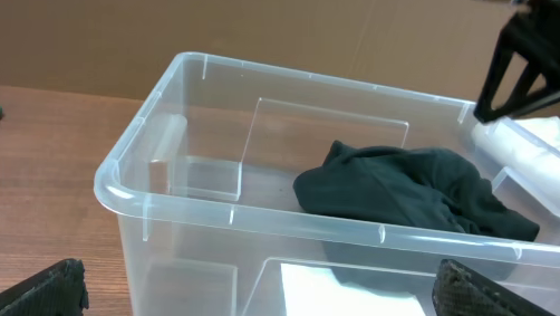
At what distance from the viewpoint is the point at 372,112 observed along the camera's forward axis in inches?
17.69

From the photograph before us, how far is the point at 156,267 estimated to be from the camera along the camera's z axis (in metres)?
0.210

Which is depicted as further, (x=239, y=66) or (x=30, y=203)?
(x=239, y=66)

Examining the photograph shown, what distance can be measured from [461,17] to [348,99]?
31.6 cm

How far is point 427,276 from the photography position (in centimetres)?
23.6

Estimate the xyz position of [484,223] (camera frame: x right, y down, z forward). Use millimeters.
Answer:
(196, 63, 357)

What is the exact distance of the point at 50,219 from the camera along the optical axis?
0.322m

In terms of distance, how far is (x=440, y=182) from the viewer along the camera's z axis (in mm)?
406

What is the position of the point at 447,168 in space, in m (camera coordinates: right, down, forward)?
(0.188, 0.011, 0.416)

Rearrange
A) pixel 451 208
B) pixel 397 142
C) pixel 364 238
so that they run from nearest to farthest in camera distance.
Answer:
pixel 364 238, pixel 451 208, pixel 397 142

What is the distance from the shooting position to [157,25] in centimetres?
52.4

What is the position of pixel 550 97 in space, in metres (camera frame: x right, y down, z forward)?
(0.189, -0.042, 0.259)

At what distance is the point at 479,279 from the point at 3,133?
0.513 meters

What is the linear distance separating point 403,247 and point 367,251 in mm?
20

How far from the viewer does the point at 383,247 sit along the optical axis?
205 millimetres

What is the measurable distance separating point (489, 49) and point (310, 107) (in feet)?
1.349

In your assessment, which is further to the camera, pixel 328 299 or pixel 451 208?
pixel 451 208

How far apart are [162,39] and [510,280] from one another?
0.512m

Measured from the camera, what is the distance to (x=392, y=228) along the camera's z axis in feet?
0.672

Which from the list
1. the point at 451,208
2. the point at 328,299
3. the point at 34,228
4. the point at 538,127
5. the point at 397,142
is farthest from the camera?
the point at 538,127

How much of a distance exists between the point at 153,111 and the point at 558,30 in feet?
0.943

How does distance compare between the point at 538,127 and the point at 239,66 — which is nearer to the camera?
the point at 239,66

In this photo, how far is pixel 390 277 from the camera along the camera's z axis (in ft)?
0.764
